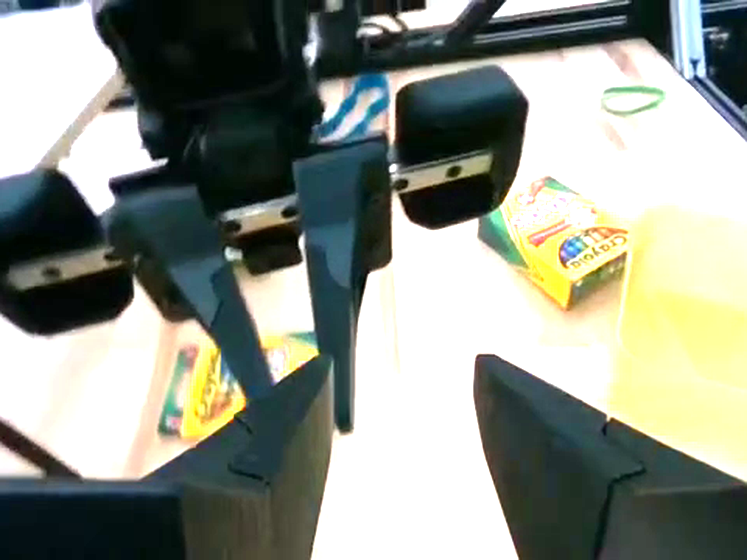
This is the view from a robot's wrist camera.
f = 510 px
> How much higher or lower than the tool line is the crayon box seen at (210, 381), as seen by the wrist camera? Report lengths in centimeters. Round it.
down by 12 centimeters
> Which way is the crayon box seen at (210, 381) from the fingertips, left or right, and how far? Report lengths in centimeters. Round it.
left by 11 centimeters
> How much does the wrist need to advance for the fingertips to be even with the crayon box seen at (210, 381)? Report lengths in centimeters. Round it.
19 centimeters
